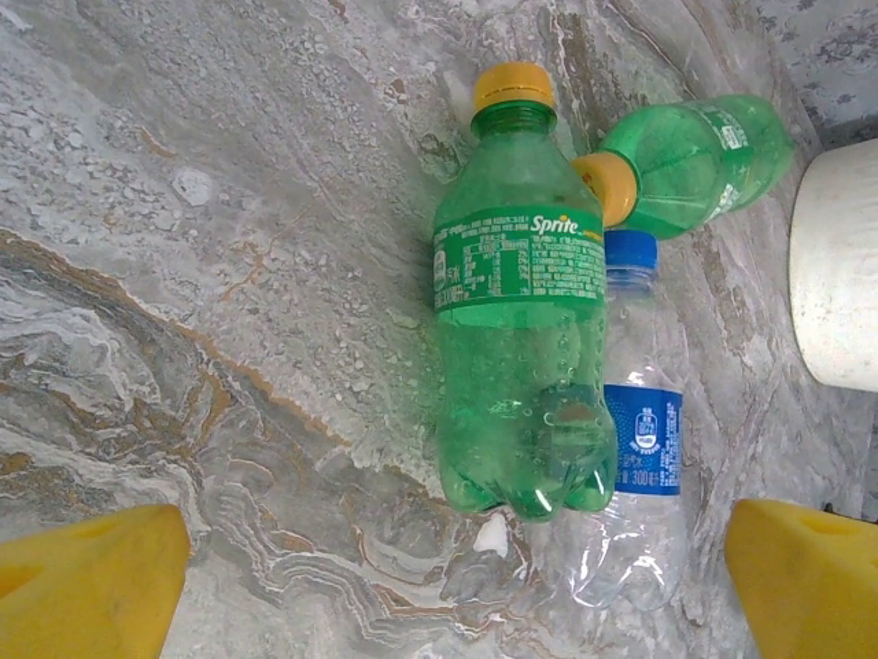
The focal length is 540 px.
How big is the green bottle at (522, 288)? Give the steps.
True size ≈ 15.8 cm
Endpoints: (517, 63), (528, 519)
Apparent size = sqrt((528 - 517)^2 + (519 - 63)^2) = 456 px
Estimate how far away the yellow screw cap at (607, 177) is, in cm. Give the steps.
True size ≈ 2.7 cm
Endpoints: (595, 154), (627, 215)
Apparent size = sqrt((627 - 595)^2 + (215 - 154)^2) = 69 px
Depth = focal length * true size / apparent size = 540 * 2.7 / 69 = 21.1 cm
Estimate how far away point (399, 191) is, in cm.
19.8
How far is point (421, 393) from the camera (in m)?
0.207
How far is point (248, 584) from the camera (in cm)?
16.5
